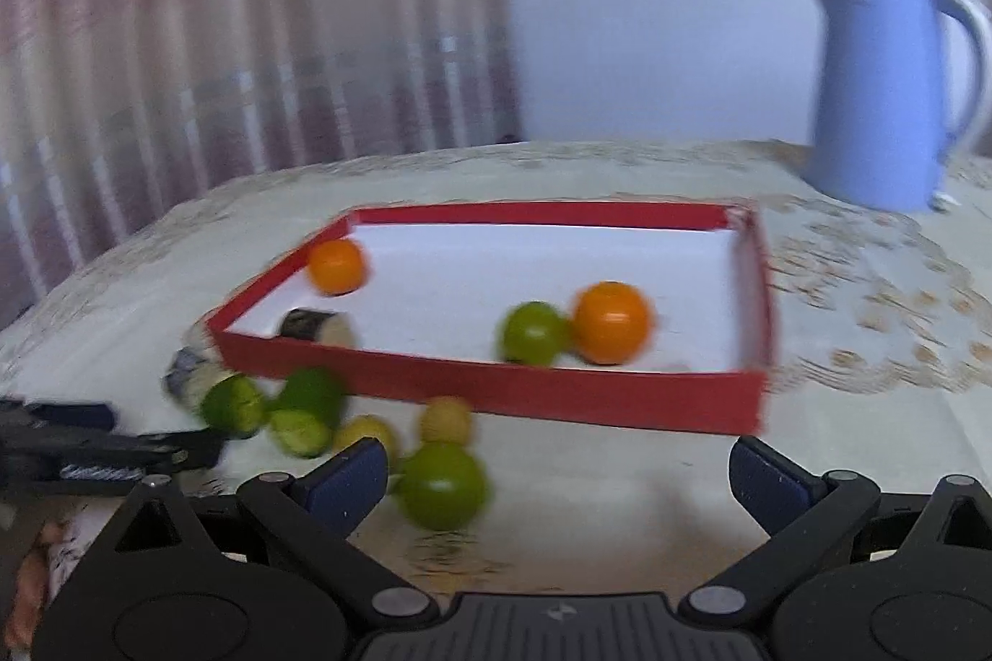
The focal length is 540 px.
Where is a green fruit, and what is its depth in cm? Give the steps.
Location: (442, 489)
Edges: (411, 456), (472, 518)
Size in the image = sqrt((472 - 411)^2 + (518 - 456)^2) = 87 px
Physical size: about 3.1 cm
Distance = focal length * physical size / size in the image = 540 * 3.1 / 87 = 19.2 cm
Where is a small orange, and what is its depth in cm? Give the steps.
Location: (610, 313)
Edges: (572, 323), (652, 323)
Size in the image = 652 - 572 = 80 px
Physical size: about 3.8 cm
Distance = focal length * physical size / size in the image = 540 * 3.8 / 80 = 25.6 cm
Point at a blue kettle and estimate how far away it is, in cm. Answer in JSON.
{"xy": [883, 144], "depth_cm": 42.1}
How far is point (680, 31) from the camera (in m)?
1.046
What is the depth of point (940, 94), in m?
0.382
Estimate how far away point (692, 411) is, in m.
0.215
